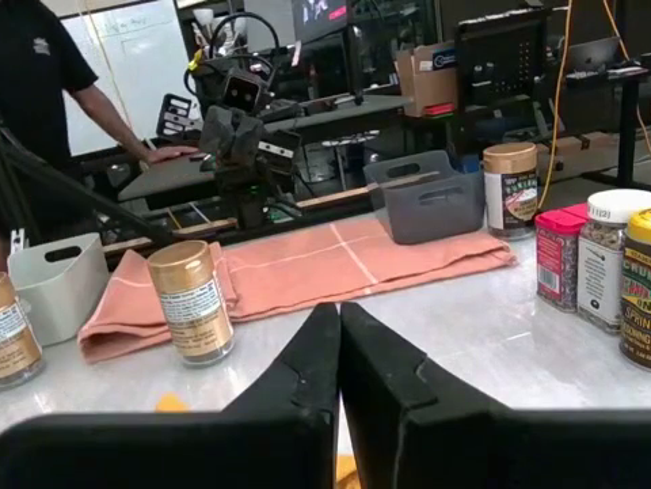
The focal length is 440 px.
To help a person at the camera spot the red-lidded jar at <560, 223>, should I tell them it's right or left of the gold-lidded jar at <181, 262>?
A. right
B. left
A
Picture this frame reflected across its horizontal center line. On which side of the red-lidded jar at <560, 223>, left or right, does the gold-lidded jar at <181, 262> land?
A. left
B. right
A
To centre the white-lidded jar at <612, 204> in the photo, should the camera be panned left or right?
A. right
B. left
A
